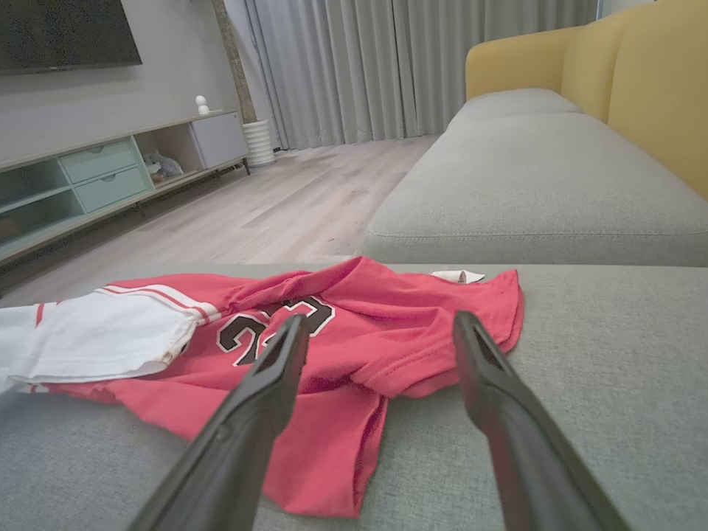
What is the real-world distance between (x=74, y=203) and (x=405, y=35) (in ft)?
9.064

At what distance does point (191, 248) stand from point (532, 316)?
5.575 feet

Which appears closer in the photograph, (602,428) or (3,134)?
(602,428)

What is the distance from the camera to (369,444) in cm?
19.3

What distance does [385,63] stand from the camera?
3315 millimetres

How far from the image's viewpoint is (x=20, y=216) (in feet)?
6.134

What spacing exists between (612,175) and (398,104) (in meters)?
3.109

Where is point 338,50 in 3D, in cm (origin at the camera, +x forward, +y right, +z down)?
(340.4, -13.0, -192.0)

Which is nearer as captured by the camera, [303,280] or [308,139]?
[303,280]

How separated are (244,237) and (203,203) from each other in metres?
0.899

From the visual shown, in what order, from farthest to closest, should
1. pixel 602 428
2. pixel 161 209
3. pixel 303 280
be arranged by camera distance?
pixel 161 209 → pixel 303 280 → pixel 602 428

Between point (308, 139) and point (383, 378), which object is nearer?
point (383, 378)

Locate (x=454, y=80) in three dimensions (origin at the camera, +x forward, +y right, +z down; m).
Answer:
(3.182, 0.865, -1.580)

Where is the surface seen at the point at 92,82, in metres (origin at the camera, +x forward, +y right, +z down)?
(2.270, -1.543, -1.082)

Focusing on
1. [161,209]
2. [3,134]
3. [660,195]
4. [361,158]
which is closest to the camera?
[660,195]

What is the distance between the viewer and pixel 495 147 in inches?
34.96

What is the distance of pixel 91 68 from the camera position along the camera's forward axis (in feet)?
7.410

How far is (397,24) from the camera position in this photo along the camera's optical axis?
124.26 inches

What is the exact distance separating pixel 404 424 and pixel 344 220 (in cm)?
153.8

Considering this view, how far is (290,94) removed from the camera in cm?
371.8

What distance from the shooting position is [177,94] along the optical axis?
2830 millimetres

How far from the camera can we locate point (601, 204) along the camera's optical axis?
1.694 ft

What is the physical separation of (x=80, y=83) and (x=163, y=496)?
2.851 meters
